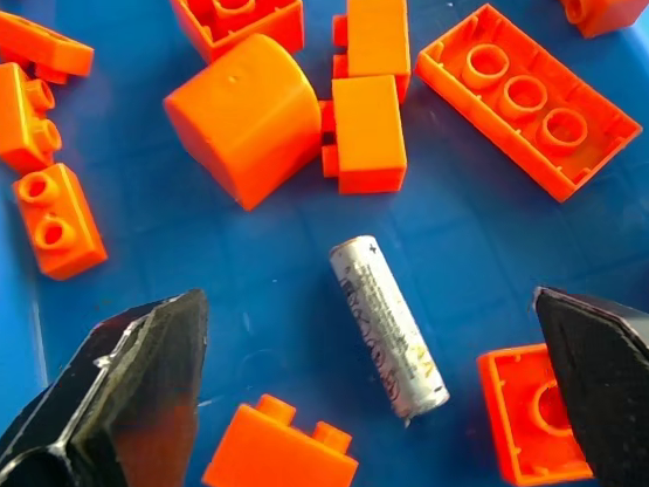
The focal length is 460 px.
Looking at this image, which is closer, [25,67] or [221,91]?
[221,91]

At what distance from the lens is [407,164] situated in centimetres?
14.3

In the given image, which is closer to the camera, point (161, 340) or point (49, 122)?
point (161, 340)

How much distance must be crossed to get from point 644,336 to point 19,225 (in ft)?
0.499

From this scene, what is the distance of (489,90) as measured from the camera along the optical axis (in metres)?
0.143

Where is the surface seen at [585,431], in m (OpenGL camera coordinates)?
(0.046, -0.033, -0.081)

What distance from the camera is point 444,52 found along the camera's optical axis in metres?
0.147

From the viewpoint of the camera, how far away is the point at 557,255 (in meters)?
0.133

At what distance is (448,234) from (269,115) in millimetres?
61

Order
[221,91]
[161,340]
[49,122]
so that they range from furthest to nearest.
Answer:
[49,122]
[221,91]
[161,340]

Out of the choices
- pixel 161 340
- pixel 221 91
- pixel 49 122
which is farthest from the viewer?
pixel 49 122

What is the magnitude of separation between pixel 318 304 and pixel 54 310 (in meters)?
0.075

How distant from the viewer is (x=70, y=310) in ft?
0.427

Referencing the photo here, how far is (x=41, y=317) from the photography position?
0.129 meters

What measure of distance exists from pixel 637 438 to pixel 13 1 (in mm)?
216

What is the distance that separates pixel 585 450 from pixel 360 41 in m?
0.118

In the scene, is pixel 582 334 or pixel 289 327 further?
pixel 289 327

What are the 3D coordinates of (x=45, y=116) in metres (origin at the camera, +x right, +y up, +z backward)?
(-0.090, 0.041, -0.148)

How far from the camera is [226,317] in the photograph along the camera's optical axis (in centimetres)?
13.0

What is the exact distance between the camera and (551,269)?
0.132 meters

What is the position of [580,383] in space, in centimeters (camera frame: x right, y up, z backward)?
(4.6, -2.5, -8.2)

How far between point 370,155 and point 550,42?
0.080 meters

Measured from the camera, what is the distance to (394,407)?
114mm
